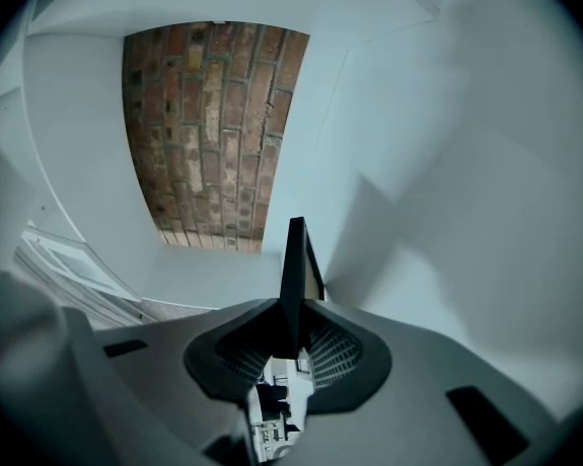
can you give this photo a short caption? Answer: gripper's view of a white room with exposed brick
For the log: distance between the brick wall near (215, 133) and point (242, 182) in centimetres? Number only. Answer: 17.6
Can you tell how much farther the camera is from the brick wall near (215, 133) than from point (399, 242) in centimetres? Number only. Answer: 23.8
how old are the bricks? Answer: can't tell from the photo
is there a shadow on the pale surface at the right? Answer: yes, there is
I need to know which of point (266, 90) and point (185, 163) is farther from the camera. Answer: point (185, 163)
